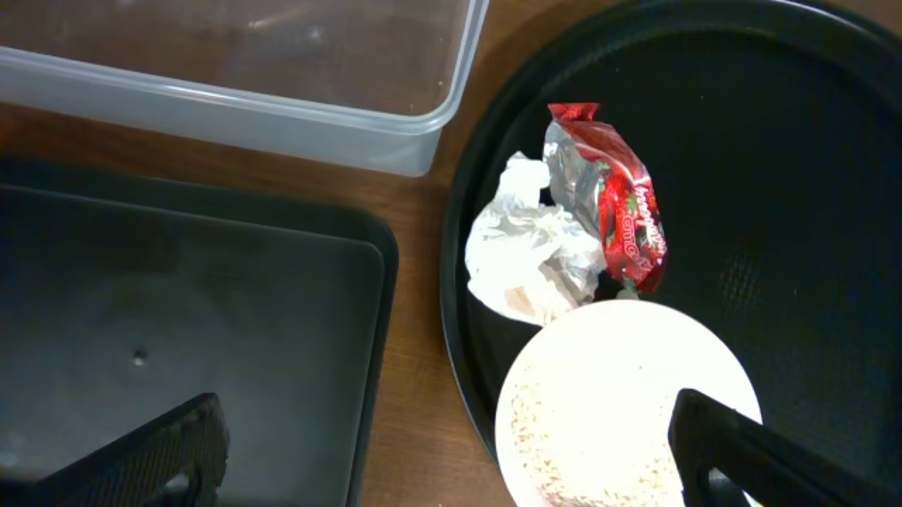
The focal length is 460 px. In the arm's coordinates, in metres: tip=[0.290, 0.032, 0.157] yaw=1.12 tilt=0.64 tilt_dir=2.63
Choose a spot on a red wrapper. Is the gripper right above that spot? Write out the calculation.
Red wrapper: pixel (630, 231)
Going straight down, the gripper lands at: (435, 366)
Offset right in the picture ~ 0.098 m
Offset up in the picture ~ 0.070 m
Picture right, in the arm's axes = (cos(yaw), sin(yaw)) = (cos(1.12), sin(1.12)) = (0.436, 0.900)
Picture up, in the arm's axes = (-sin(yaw), cos(yaw)) = (-0.900, 0.436)
Move = offset right * picture right + offset up * picture up = 0.098 * (0.436, 0.900) + 0.070 * (-0.900, 0.436) = (-0.020, 0.119) m
Target = tip + move = (0.290, 0.032) + (-0.020, 0.119) = (0.270, 0.151) m
Distance to move = sqrt((-0.020)**2 + 0.119**2) = 0.121 m
Lined up (within 0.02 m)? 0.121 >= 0.02, so no
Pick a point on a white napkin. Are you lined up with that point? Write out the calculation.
White napkin: pixel (533, 261)
Going straight down, the gripper lands at: (435, 366)
Offset right in the picture ~ 0.048 m
Offset up in the picture ~ 0.054 m
Picture right, in the arm's axes = (cos(yaw), sin(yaw)) = (cos(1.12), sin(1.12)) = (0.436, 0.900)
Picture up, in the arm's axes = (-sin(yaw), cos(yaw)) = (-0.900, 0.436)
Move = offset right * picture right + offset up * picture up = 0.048 * (0.436, 0.900) + 0.054 * (-0.900, 0.436) = (-0.028, 0.067) m
Target = tip + move = (0.290, 0.032) + (-0.028, 0.067) = (0.262, 0.099) m
Distance to move = sqrt((-0.028)**2 + 0.067**2) = 0.073 m
Lined up (within 0.02 m)? 0.073 >= 0.02, so no
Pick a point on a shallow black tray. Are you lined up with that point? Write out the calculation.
Shallow black tray: pixel (747, 86)
Going straight down, the gripper lands at: (435, 366)
Offset right in the picture ~ 0.200 m
Offset up in the picture ~ 0.178 m
Picture right, in the arm's axes = (cos(yaw), sin(yaw)) = (cos(1.12), sin(1.12)) = (0.436, 0.900)
Picture up, in the arm's axes = (-sin(yaw), cos(yaw)) = (-0.900, 0.436)
Move = offset right * picture right + offset up * picture up = 0.200 * (0.436, 0.900) + 0.178 * (-0.900, 0.436) = (-0.073, 0.258) m
Target = tip + move = (0.290, 0.032) + (-0.073, 0.258) = (0.217, 0.290) m
Distance to move = sqrt((-0.073)**2 + 0.258**2) = 0.268 m
Lined up (within 0.02 m)? 0.268 >= 0.02, so no
